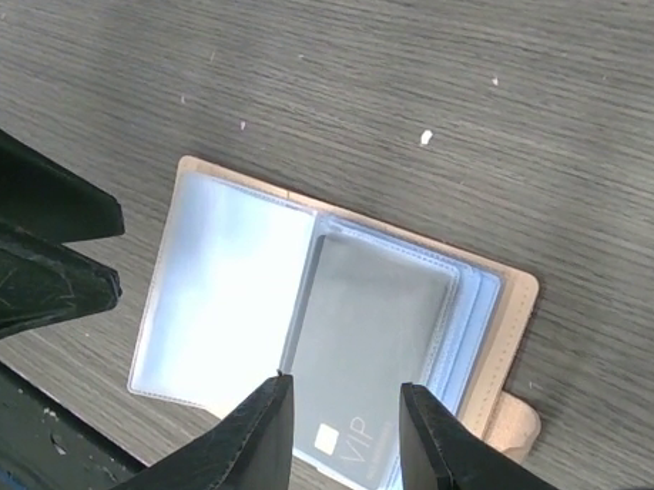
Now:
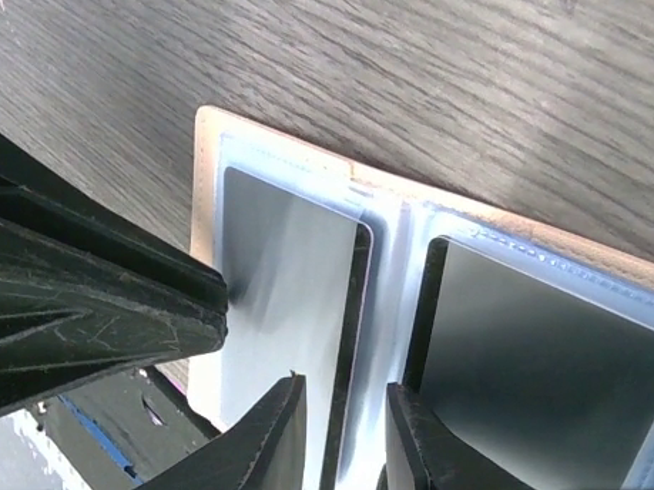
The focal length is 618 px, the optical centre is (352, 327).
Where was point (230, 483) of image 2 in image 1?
on the gripper
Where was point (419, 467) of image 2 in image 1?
on the gripper
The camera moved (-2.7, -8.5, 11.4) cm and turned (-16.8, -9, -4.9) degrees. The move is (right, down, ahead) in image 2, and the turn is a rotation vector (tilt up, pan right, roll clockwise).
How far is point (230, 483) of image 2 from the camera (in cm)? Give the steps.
Same point in image 1: it moves with the camera, so can't triangulate
Depth ≈ 8.5 cm
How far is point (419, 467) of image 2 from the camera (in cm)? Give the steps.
Same point in image 1: it moves with the camera, so can't triangulate
Depth ≈ 9.2 cm
